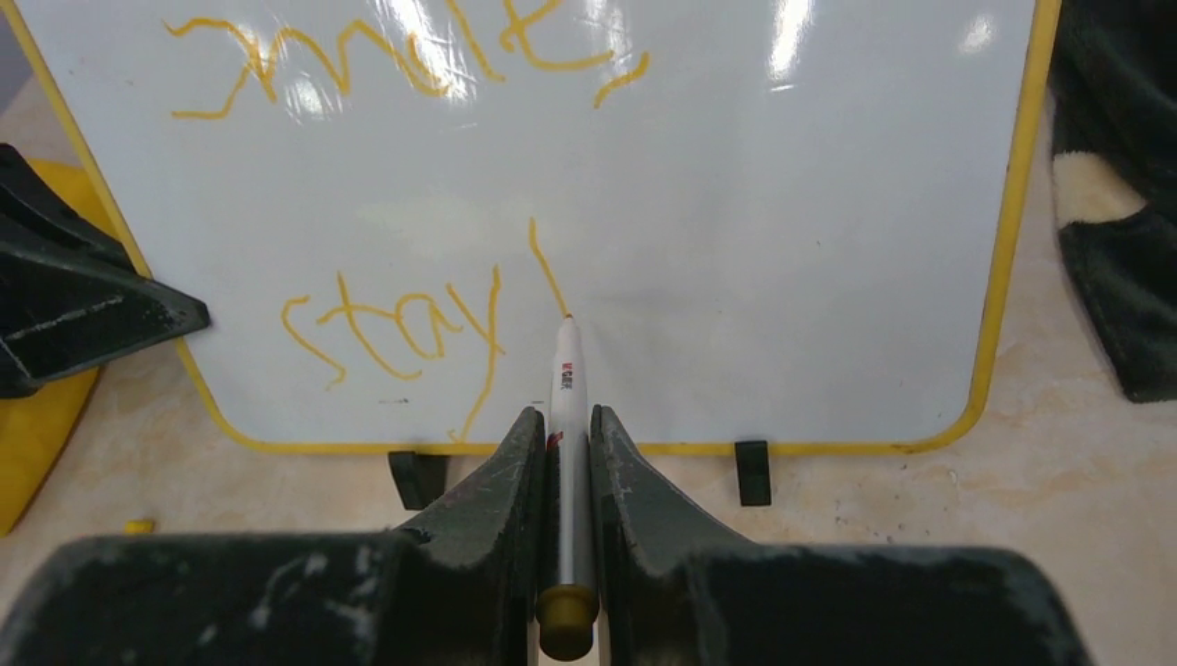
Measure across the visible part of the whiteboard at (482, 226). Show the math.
Physical span ≈ 34.8 cm
Edges: (125, 226), (1015, 226)
Apparent span = 1015 - 125 = 890 px
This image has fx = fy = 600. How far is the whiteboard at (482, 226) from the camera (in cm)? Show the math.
Distance = focal length × physical span / apparent span = 600 × 34.8 / 890 = 23.5 cm
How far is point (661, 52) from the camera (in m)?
0.191
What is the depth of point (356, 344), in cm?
26.8
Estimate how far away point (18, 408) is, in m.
0.352
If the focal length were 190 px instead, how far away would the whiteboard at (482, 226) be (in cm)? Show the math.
Distance = focal length × physical span / apparent span = 190 × 34.8 / 890 = 7.4 cm
